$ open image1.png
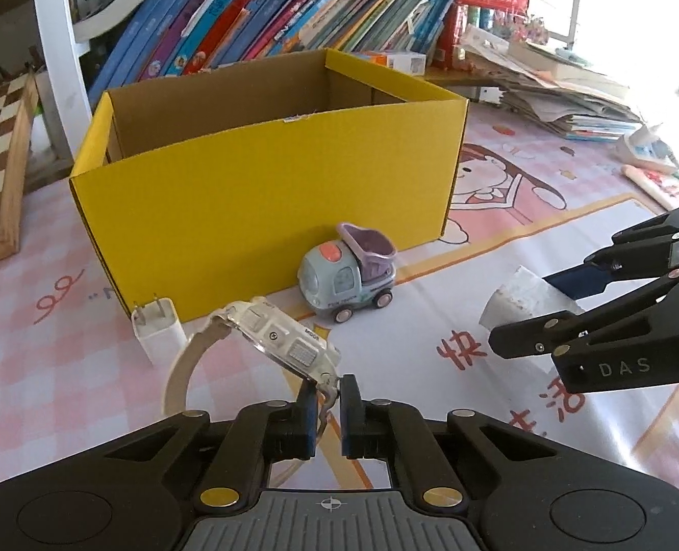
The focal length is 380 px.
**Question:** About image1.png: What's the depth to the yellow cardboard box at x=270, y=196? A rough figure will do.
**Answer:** 8 inches

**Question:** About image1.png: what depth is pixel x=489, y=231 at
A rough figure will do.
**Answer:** 12 inches

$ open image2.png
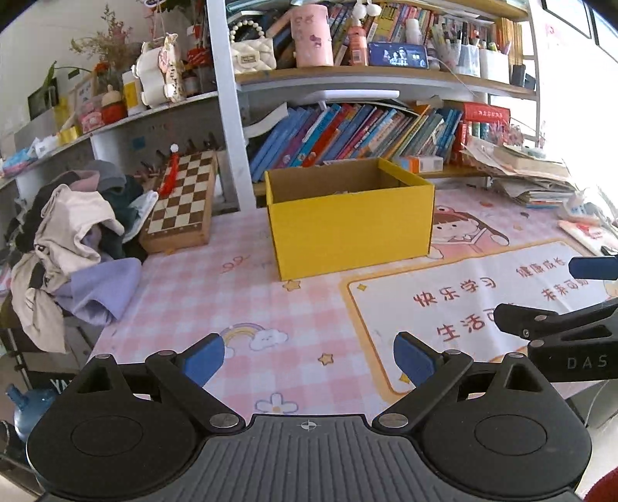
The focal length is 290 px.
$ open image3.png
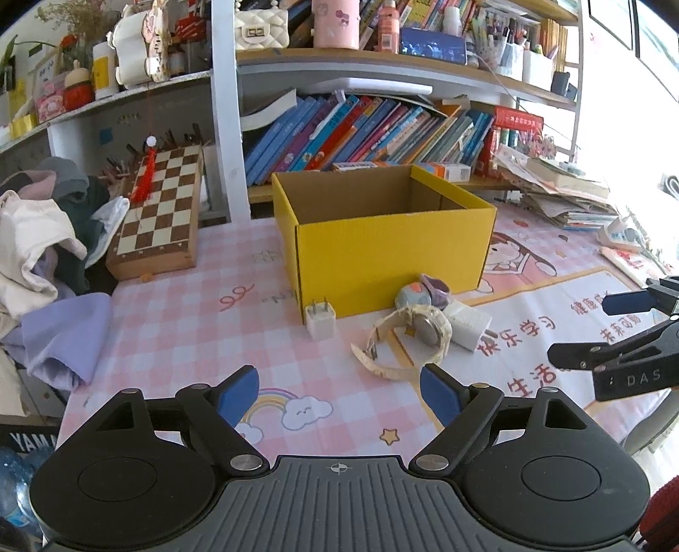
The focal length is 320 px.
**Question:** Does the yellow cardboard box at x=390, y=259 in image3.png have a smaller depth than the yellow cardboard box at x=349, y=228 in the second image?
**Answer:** yes

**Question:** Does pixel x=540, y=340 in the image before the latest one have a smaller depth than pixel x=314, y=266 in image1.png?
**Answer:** yes

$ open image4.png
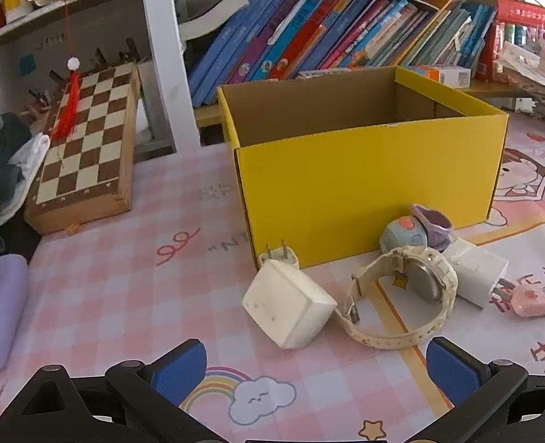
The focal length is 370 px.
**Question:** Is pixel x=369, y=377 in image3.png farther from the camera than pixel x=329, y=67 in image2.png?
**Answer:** no

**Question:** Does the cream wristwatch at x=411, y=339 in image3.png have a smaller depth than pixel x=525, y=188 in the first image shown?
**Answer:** yes

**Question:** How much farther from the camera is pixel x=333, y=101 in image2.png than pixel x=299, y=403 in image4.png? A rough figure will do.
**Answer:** 17 inches

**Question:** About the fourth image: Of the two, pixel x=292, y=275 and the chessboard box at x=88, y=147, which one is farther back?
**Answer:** the chessboard box at x=88, y=147

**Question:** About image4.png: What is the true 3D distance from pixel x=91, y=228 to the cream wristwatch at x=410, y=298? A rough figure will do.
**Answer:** 15 inches

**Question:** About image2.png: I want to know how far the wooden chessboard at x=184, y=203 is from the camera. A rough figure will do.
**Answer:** 22 inches

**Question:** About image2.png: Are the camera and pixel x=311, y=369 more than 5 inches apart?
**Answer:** yes

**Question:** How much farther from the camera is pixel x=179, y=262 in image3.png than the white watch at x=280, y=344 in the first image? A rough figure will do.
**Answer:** 12 inches

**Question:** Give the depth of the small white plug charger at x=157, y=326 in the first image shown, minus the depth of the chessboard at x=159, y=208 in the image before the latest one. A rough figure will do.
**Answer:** -10 inches

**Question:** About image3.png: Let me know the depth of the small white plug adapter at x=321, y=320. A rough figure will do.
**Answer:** 13 inches

